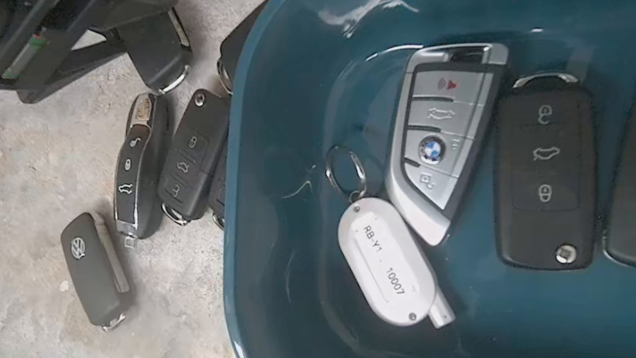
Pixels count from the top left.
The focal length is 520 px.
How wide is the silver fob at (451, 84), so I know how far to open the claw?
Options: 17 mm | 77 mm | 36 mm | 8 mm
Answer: 36 mm
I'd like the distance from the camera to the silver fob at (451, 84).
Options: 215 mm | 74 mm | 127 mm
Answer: 215 mm
